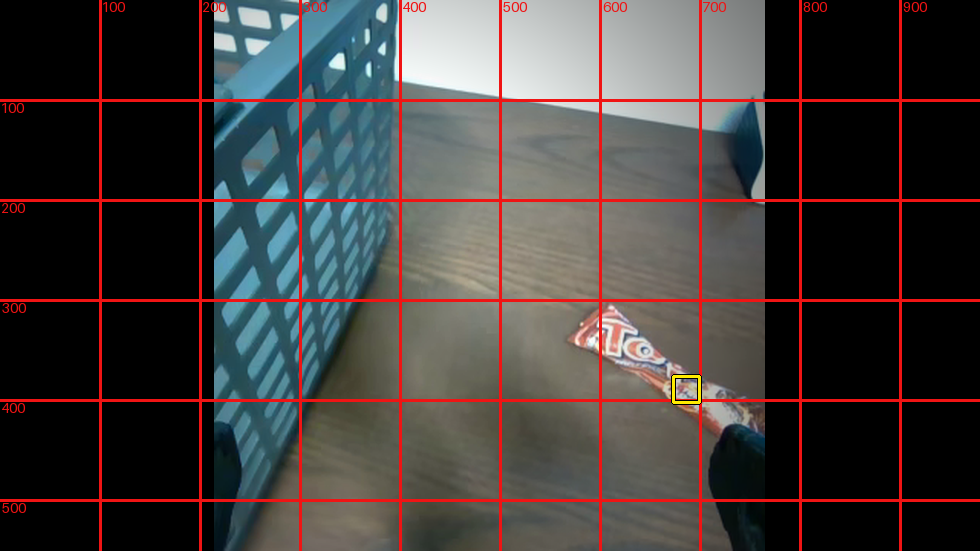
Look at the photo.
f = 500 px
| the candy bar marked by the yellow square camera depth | 397 mm |
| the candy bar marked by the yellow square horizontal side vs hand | right |
